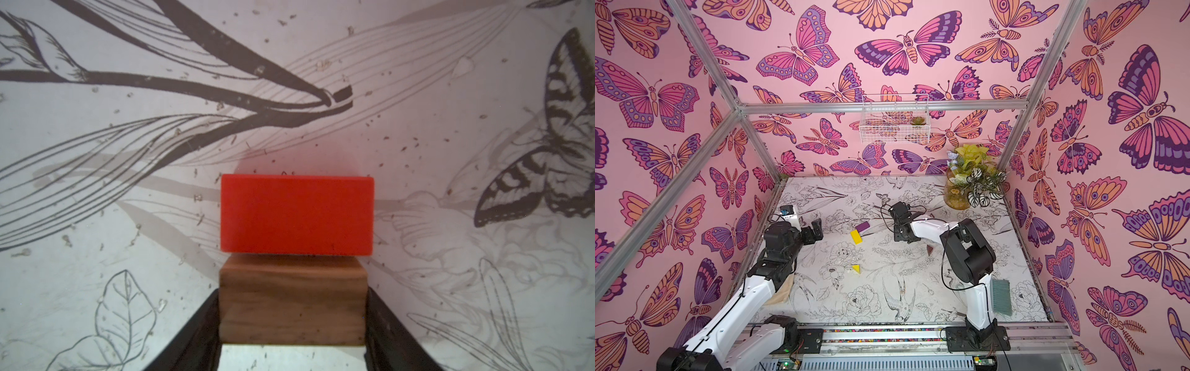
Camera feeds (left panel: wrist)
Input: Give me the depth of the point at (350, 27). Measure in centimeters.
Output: Approx. 9.5 cm.
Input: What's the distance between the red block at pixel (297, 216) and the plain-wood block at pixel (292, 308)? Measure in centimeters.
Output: Approx. 3.4 cm.
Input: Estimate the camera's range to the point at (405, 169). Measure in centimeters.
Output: Approx. 9.7 cm.
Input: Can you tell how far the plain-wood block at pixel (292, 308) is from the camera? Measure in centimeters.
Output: Approx. 8.2 cm.
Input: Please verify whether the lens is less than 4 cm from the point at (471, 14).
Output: Nope.
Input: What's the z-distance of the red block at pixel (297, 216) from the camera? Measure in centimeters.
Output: Approx. 8.3 cm.
